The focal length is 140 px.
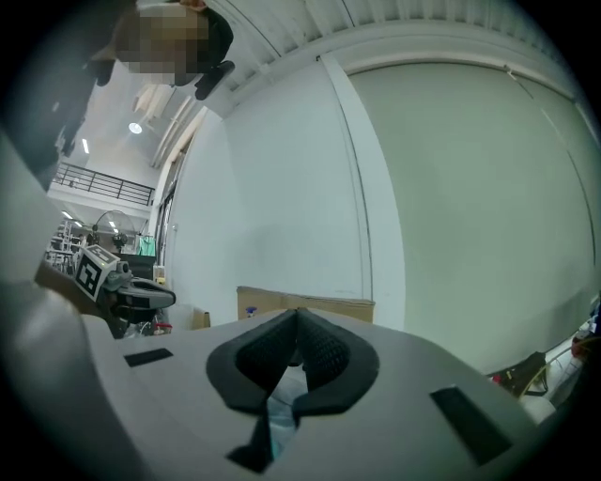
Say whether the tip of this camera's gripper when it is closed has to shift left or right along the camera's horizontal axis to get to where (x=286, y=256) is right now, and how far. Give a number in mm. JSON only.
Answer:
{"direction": "left", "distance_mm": 40}

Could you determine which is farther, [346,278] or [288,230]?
[288,230]

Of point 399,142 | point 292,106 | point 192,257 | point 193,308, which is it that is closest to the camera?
point 399,142

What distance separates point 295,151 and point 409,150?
55.0 cm

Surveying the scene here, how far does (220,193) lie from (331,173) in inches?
31.31

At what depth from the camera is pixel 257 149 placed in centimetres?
77.3

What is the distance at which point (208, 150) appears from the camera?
1.210 metres

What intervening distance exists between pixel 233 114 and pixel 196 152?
30.52 inches

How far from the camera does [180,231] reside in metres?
1.279

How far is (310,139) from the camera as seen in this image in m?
0.595

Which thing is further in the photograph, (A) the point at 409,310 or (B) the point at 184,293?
(B) the point at 184,293

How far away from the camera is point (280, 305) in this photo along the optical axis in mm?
535

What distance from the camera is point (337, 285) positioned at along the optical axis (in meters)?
0.456

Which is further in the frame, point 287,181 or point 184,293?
point 184,293

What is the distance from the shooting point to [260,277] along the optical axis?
62.5 centimetres

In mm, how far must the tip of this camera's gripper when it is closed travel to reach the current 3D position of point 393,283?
381

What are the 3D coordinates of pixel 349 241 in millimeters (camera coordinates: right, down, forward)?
(172, 13, 458)

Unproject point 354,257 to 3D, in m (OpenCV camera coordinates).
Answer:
(0.184, 0.065, 0.443)

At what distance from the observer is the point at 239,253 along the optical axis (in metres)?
0.718

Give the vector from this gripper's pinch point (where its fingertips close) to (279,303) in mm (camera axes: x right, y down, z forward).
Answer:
(-69, 213, 433)

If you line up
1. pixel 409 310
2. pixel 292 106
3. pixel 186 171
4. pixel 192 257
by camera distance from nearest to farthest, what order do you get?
1. pixel 409 310
2. pixel 292 106
3. pixel 192 257
4. pixel 186 171

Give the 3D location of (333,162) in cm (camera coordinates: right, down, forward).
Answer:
(14.3, -30.3, 52.3)

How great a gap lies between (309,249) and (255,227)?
12.15 inches

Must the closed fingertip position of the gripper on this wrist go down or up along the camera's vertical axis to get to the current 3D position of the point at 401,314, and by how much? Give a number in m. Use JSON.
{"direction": "down", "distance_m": 0.165}

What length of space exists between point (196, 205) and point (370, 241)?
1384 millimetres

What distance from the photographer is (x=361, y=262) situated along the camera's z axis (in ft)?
1.414

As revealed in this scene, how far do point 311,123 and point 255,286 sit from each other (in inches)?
33.57
